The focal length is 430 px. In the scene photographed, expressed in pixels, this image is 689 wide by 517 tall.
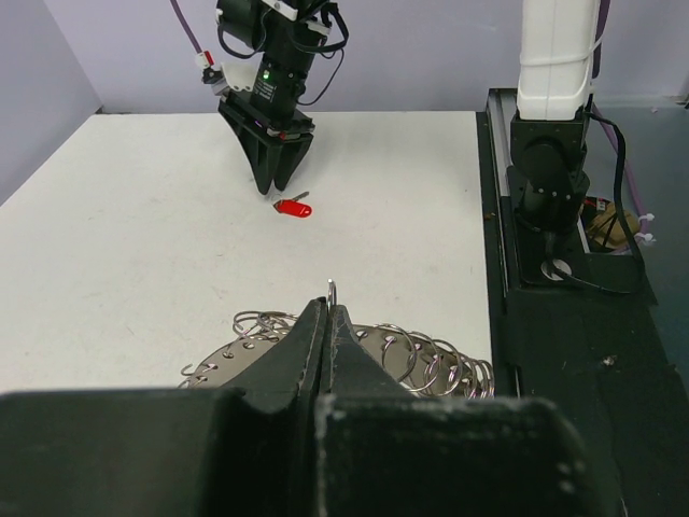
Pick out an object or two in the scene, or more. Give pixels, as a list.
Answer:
- keyring [432,360]

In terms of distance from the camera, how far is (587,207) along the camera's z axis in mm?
510

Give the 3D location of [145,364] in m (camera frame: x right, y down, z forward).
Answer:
(-0.198, 0.102, 0.425)

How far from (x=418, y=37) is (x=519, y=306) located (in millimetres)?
456

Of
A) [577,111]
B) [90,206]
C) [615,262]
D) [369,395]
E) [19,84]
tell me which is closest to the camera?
[369,395]

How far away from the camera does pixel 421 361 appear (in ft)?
1.292

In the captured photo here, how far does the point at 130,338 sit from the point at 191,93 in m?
0.523

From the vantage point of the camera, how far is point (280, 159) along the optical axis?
543 millimetres

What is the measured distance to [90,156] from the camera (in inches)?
27.29

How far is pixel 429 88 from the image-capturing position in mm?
709

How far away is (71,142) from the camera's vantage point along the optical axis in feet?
2.400

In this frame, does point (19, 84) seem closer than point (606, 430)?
No

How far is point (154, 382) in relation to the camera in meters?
0.410

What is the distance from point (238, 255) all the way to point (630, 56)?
2.069 ft

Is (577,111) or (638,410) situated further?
(577,111)

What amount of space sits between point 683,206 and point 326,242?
42.2 centimetres

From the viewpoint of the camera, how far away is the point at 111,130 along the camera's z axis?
2.436 feet

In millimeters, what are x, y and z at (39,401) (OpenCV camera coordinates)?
(-24, 11, 34)
